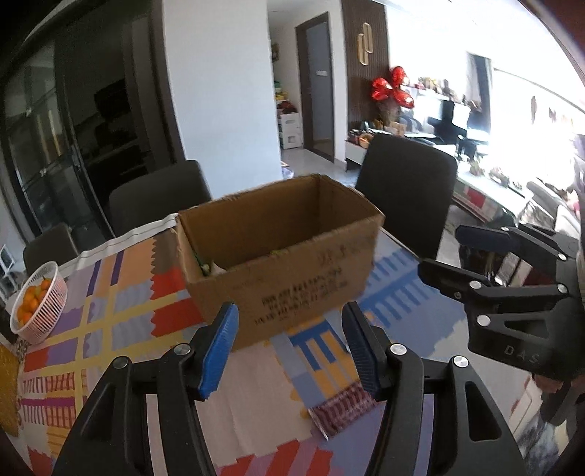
additional distance the point at 287,182 beyond the point at 332,268:
7 centimeters
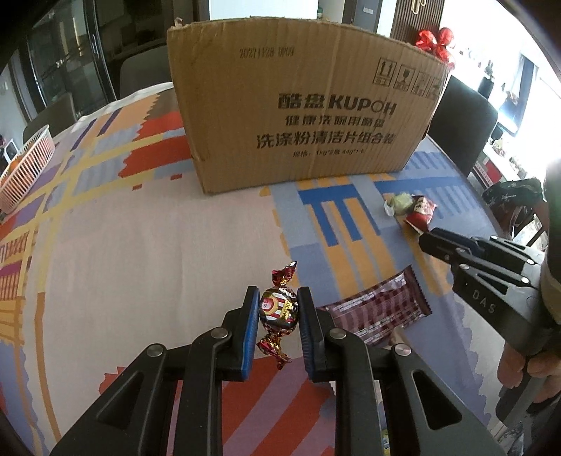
additional distance the point at 157,221 beyond the point at 332,69:
7 centimeters
